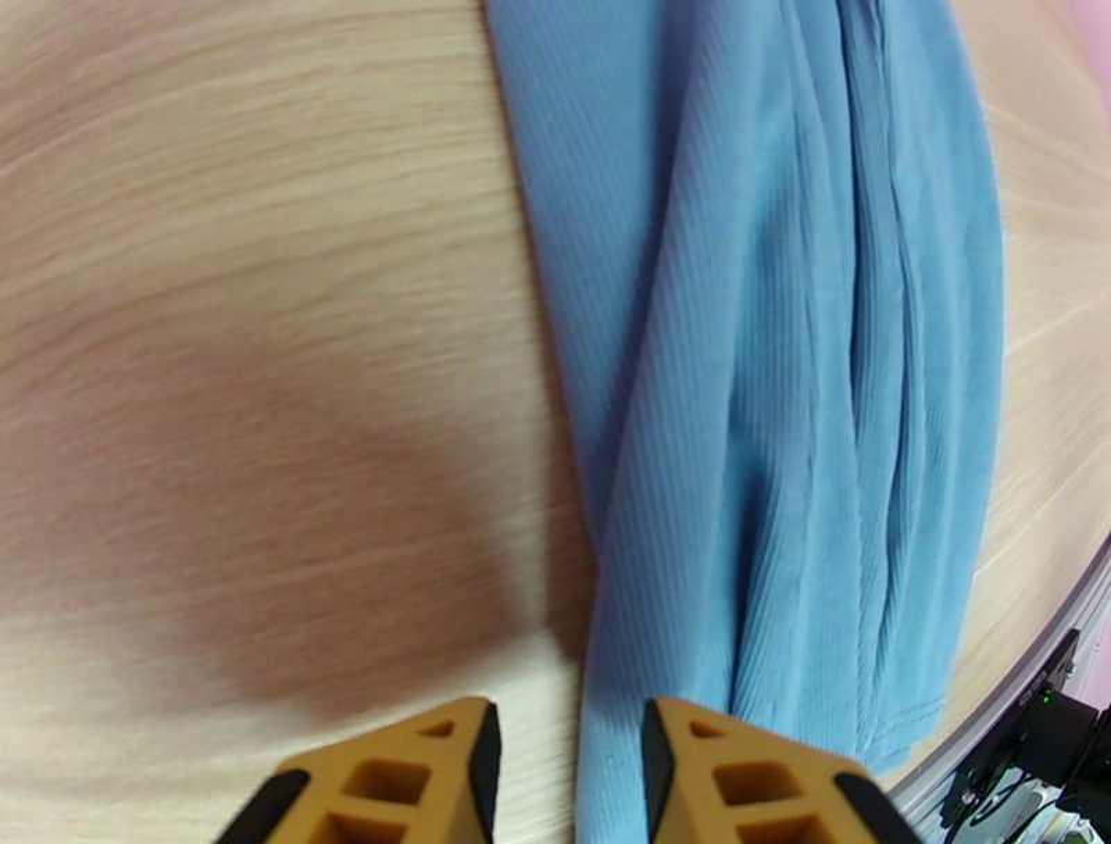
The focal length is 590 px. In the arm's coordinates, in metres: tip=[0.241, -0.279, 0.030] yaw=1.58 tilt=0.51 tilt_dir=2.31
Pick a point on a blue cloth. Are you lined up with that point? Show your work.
Blue cloth: at (757, 179)
Where the gripper would land: (528, 657)
Offset right in the image ~ 0.045 m
Offset up in the image ~ 0.097 m
Image right, in the arm's axes = (cos(yaw), sin(yaw)) = (cos(1.58), sin(1.58)) = (-0.009, 1.000)
Image up, in the arm's axes = (-sin(yaw), cos(yaw)) = (-1.000, -0.009)
Move = offset right * image right + offset up * image up = 0.045 * (-0.009, 1.000) + 0.097 * (-1.000, -0.009) = (-0.097, 0.044) m
Target = tip + move = (0.241, -0.279) + (-0.097, 0.044) = (0.144, -0.235) m
Length of the move = sqrt((-0.097)**2 + 0.044**2) = 0.107 m
Lined up (within 0.02 m)? 0.107 >= 0.02, so no
